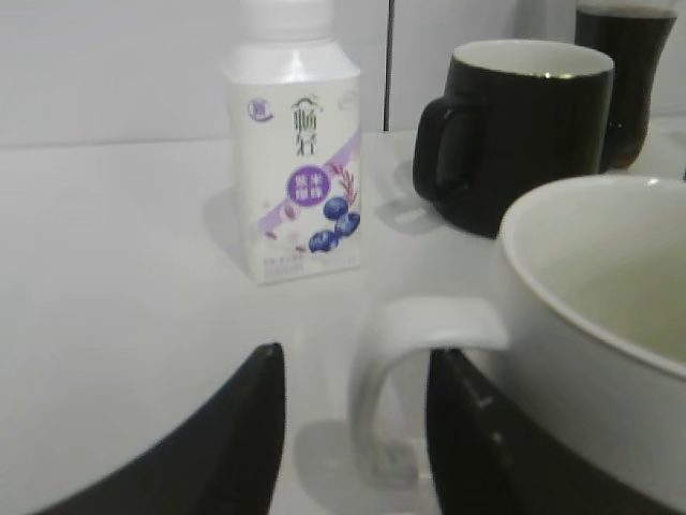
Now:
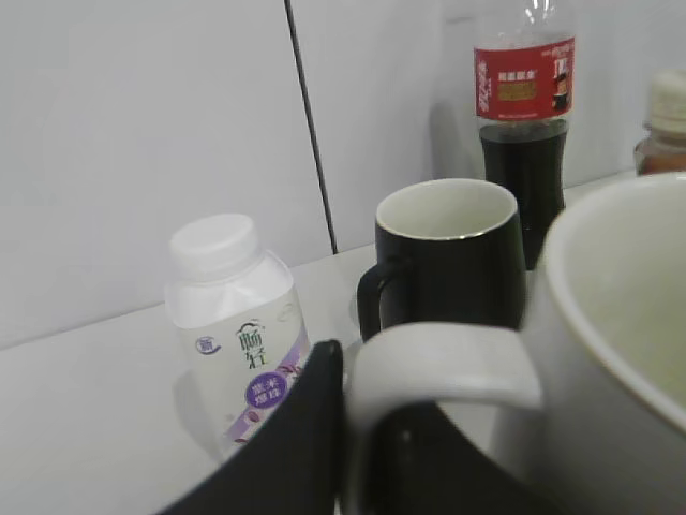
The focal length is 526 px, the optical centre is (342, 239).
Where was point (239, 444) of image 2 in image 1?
[268, 240]
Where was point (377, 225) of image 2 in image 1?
[453, 60]
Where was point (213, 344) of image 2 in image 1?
[266, 111]
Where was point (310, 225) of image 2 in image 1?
[366, 94]
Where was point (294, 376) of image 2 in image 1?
[340, 179]
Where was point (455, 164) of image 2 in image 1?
hidden
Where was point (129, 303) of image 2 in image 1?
[167, 132]
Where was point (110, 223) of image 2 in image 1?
[164, 38]
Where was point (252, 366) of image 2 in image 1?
[300, 152]
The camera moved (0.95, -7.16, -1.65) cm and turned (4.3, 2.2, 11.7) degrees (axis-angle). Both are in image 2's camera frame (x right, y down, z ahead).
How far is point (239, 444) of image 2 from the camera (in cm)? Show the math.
In image 1: (268, 240)
Lens distortion: small
Corrected for the turn = (268, 240) rotated by (-4.3, -2.2, -11.7) degrees = (253, 297)
Shift in y = 297 - 444 = -147 px
Pixels from centre = 297 - 239 = 58 px
Depth = (focal length × move down - pixels from centre × move ahead) / shift = (526 × (-7.16) - 58 × (-1.65)) / (-147) = (-3766.16 - (-95.7)) / (-147) = -3670.46 / (-147) = 25.0 cm
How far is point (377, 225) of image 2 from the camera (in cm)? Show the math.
In image 1: (453, 60)
Lens distortion: small
Corrected for the turn = (453, 60) rotated by (-4.3, -2.2, -11.7) degrees = (396, 88)
Shift in y = 88 - 225 = -137 px
Pixels from centre = 88 - 239 = -151 px
Depth = (focal length × move down - pixels from centre × move ahead) / shift = (526 × (-7.16) - (-151) × (-1.65)) / (-137) = (-3766.16 - 249.15) / (-137) = -4015.31 / (-137) = 29.3 cm
